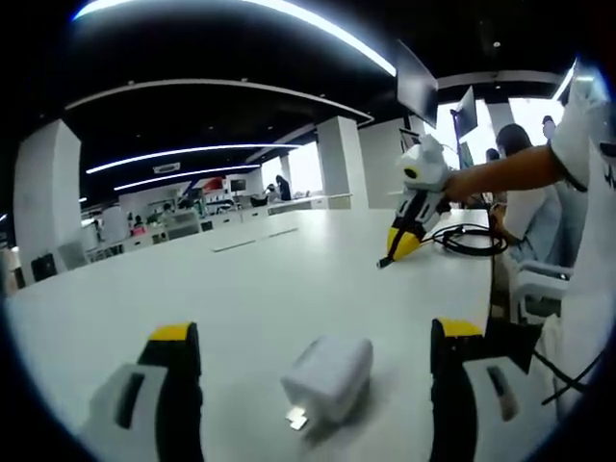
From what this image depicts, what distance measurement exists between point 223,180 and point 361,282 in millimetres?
6314

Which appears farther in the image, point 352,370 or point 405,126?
point 405,126

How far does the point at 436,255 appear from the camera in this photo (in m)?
0.286

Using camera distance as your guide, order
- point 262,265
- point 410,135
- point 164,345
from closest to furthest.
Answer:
1. point 164,345
2. point 262,265
3. point 410,135

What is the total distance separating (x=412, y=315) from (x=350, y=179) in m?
4.545

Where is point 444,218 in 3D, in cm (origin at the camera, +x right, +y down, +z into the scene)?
(41.6, -3.8, 54.1)

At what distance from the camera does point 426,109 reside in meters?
0.850

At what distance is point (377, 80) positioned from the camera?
279.9 centimetres

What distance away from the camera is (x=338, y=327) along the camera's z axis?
17.1 cm

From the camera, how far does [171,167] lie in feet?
15.348

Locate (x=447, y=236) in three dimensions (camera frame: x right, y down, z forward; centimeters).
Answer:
(27.4, 1.2, 34.5)

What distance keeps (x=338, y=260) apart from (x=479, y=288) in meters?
0.234

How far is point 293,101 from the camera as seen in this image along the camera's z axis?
11.077 ft

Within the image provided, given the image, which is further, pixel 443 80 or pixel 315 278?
pixel 443 80

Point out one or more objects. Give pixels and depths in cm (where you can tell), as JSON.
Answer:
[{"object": "table", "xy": [289, 279], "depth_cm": 29.5}, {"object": "black cable", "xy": [472, 239]}, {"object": "white charger adapter", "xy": [327, 377], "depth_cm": 7.6}]

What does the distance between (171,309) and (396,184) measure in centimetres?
519.1

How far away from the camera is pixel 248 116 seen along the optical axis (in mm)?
3606

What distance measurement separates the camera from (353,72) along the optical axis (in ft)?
8.394
